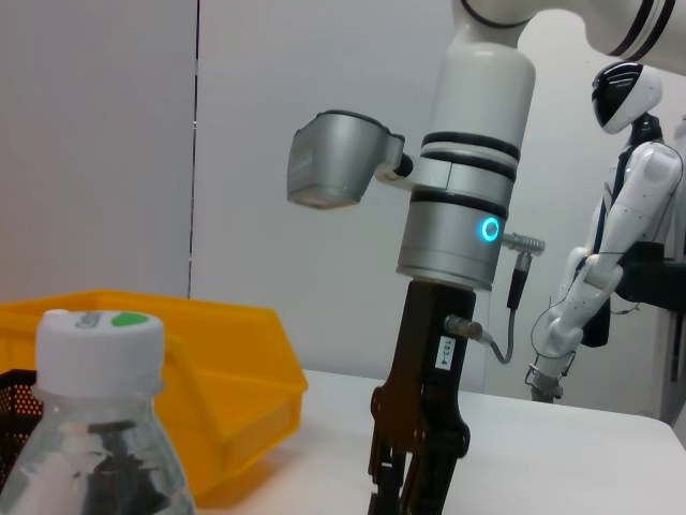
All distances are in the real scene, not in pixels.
Measured point to point, the spot at (x=572, y=193) and the spot at (x=172, y=252) are 77.1 in apart.
The spot at (x=370, y=70) sits 31.8 in from the camera.
The distance from the camera to the spot at (x=120, y=172) is 34.2 in.
In terms of distance to the camera, between the spot at (x=242, y=488) and the spot at (x=572, y=193) the larger belongs to the spot at (x=572, y=193).
Along the camera's viewing axis, the spot at (x=363, y=338) is 32.9 in out.
As for the spot at (x=172, y=252) and the spot at (x=20, y=318), the farther away is the spot at (x=172, y=252).
